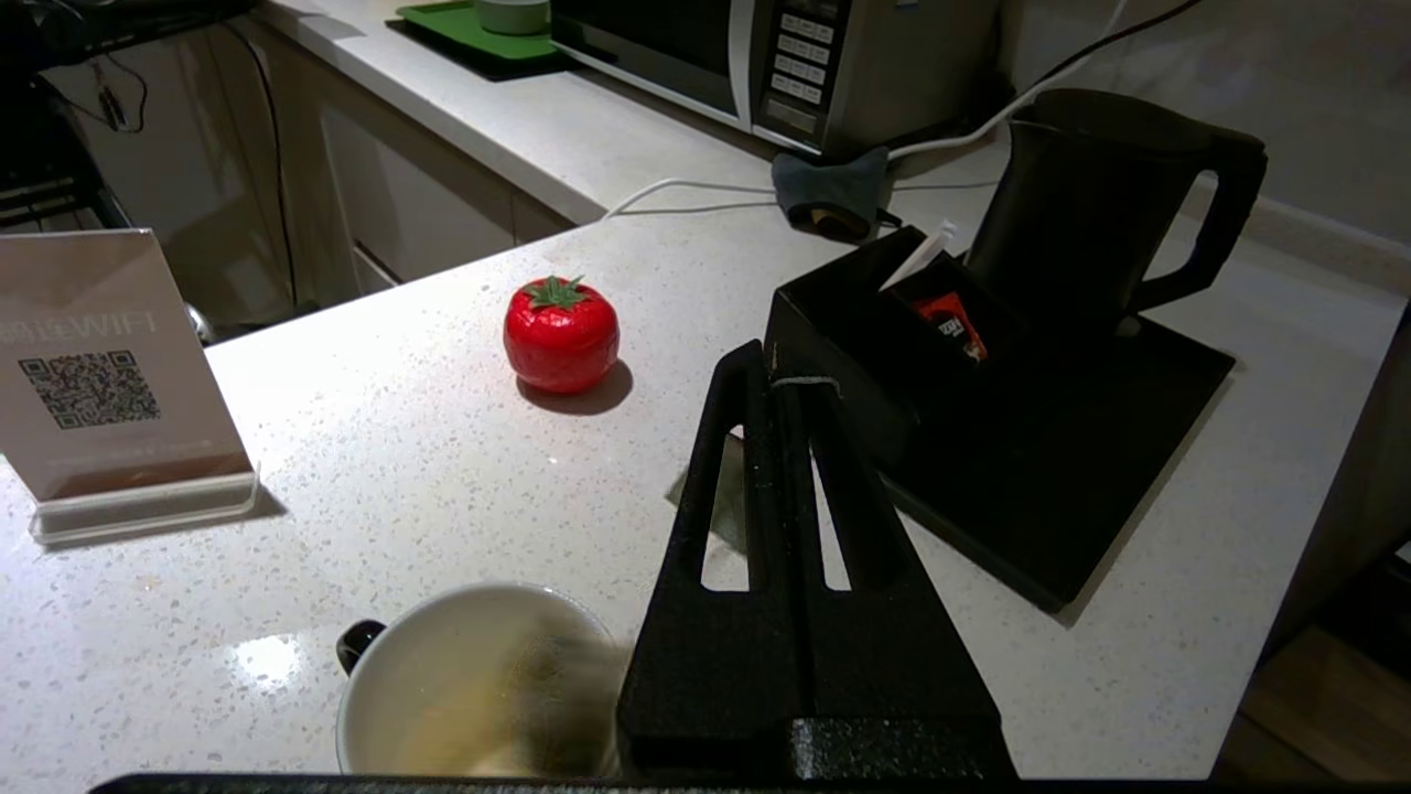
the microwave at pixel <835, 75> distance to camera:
726 mm
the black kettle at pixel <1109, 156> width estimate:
185 mm
